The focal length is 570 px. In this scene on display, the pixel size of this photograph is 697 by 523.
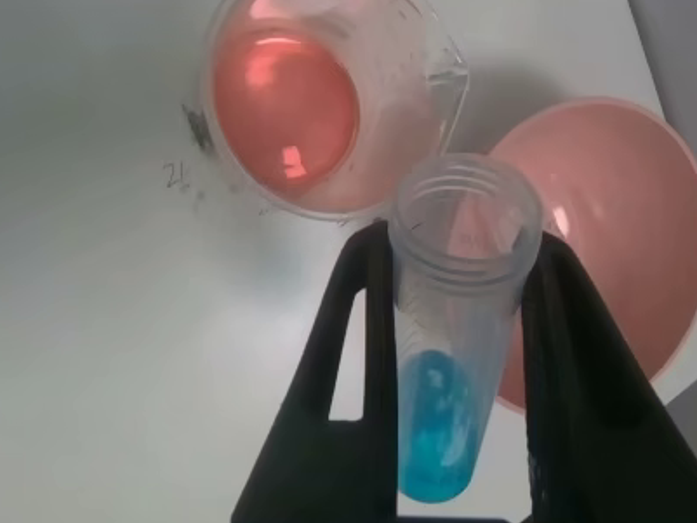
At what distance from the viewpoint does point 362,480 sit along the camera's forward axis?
7.0 centimetres

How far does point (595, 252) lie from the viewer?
300 mm

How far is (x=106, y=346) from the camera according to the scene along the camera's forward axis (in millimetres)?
267

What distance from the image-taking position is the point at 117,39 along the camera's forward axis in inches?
9.76

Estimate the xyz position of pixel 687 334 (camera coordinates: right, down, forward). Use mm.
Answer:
(173, 37, 270)

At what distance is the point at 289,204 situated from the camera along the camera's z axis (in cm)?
27.7

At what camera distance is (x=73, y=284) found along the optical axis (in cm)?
25.9

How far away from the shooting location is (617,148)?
264 mm

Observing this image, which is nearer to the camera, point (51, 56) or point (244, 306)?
point (51, 56)

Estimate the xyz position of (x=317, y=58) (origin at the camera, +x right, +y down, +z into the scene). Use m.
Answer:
(-0.014, -0.095, 0.269)

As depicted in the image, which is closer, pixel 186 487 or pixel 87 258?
pixel 87 258

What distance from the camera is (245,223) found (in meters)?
0.274

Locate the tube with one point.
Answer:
(449,370)

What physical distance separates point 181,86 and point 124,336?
0.379ft

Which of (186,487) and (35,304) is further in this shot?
(186,487)

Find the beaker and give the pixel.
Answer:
(317, 98)

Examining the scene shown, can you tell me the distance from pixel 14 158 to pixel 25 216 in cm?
2.4

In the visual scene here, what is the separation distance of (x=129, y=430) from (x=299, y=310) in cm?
9.7

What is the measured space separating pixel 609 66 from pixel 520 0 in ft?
0.225
